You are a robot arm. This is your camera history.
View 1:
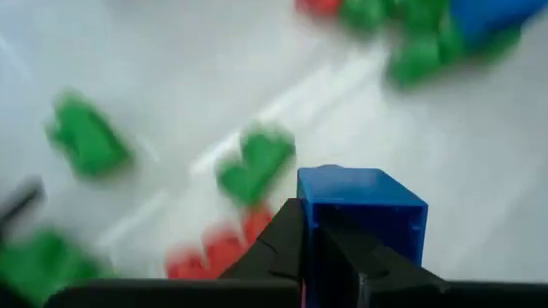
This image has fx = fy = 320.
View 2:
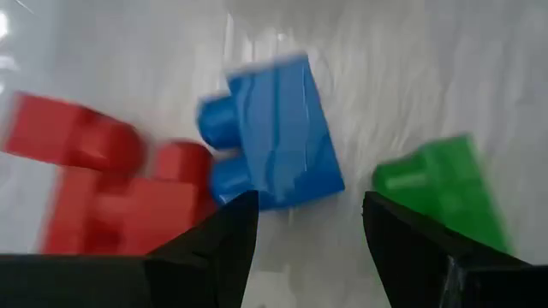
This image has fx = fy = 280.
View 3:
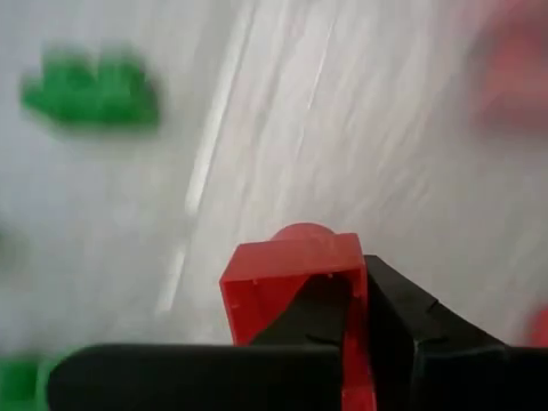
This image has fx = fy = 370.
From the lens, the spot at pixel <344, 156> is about 0.228 metres away.
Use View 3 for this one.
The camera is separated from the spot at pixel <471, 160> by 0.219 metres.
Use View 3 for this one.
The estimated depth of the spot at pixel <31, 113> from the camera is 0.253 metres.
